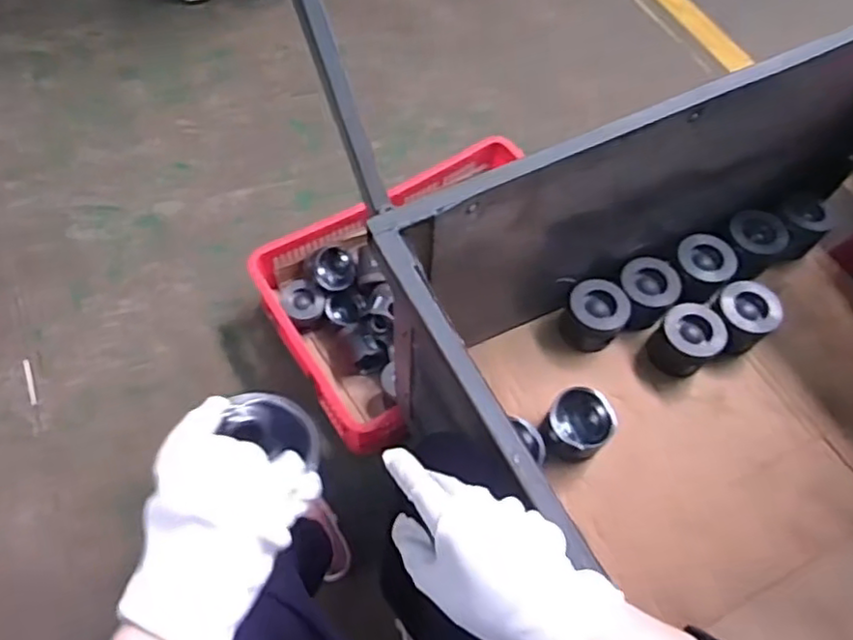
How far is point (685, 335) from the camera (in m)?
0.938
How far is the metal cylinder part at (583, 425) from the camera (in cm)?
91.4
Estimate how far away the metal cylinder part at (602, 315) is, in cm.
99.1
